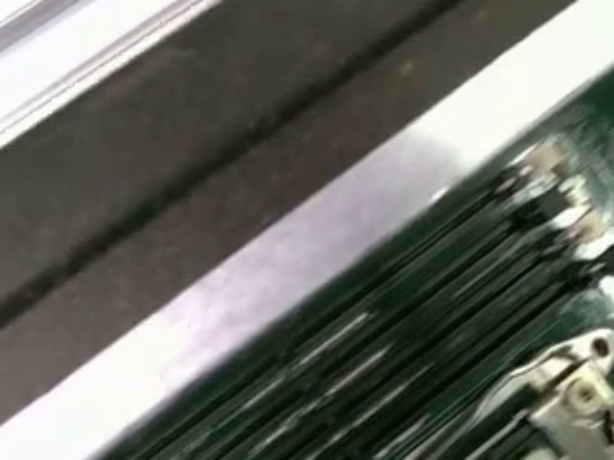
1. Which of the two, the spot at (147, 106) or the spot at (472, 389), is further from the camera?
[A] the spot at (472, 389)
[B] the spot at (147, 106)
A
2. Need the closer of the spot at (341, 178) and the spot at (543, 441) to the camera.
[A] the spot at (341, 178)
[B] the spot at (543, 441)
A
3. Along the viewing direction, how far away is the spot at (0, 72)?
[A] 226 mm
[B] 60 mm
[C] 116 mm
[D] 31 mm
A
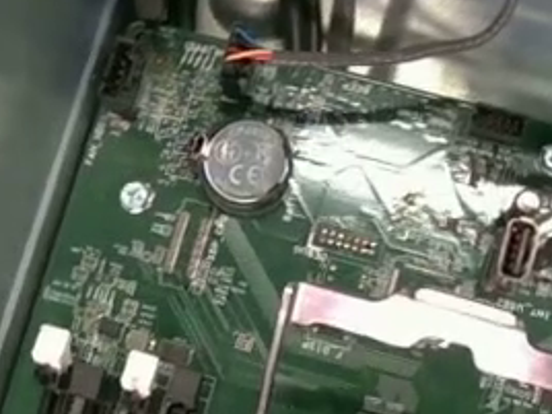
4. Which of the two, the spot at (295, 42) or the spot at (386, 334), is further from the camera?
[A] the spot at (295, 42)
[B] the spot at (386, 334)
A
5. Need the closer of the spot at (15, 242) and the spot at (501, 66) to the camera.
[A] the spot at (501, 66)
[B] the spot at (15, 242)
B
6. Along the viewing direction, how far away is the spot at (174, 312)?
[A] 370 mm
[B] 1356 mm
[C] 708 mm
[D] 193 mm
D
